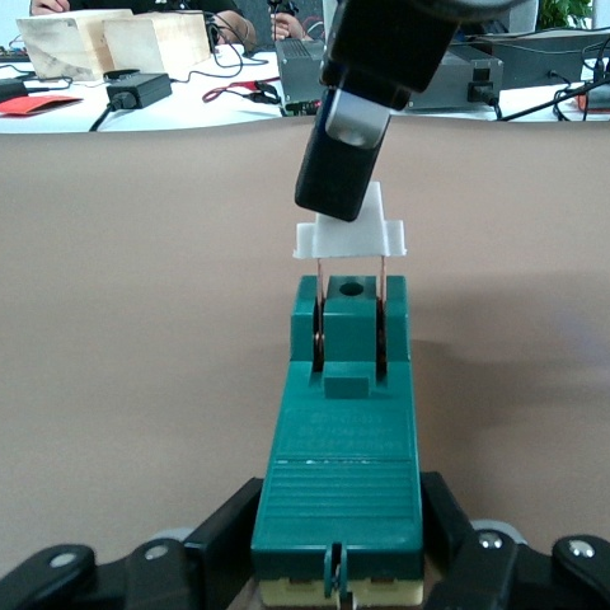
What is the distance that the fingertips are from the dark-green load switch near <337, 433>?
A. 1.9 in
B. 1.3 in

B

